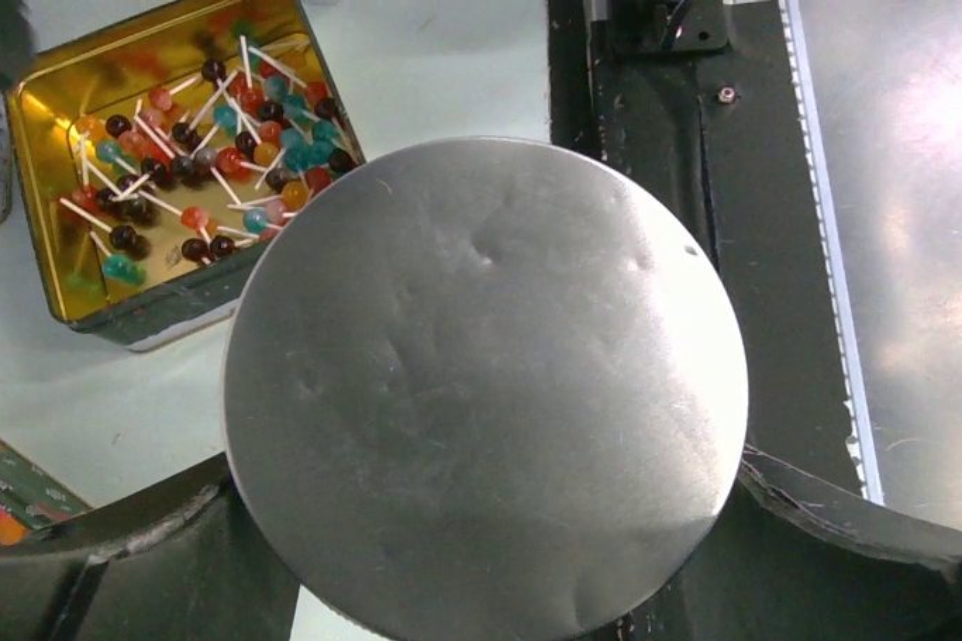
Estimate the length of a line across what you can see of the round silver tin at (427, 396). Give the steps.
Actual size ≈ 8.0 cm
Edge pixels: (224, 396), (747, 396)
Size in pixels = 747 - 224 = 523 px
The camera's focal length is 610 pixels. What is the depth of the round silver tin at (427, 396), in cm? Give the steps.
Distance = focal length · actual size / size in pixels = 610 · 8.0 / 523 = 9.3 cm
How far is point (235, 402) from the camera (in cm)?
9.2
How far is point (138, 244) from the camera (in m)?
0.36
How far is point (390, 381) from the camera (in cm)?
9.3
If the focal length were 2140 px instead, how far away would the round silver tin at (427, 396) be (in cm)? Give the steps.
Distance = focal length · actual size / size in pixels = 2140 · 8.0 / 523 = 32.7 cm
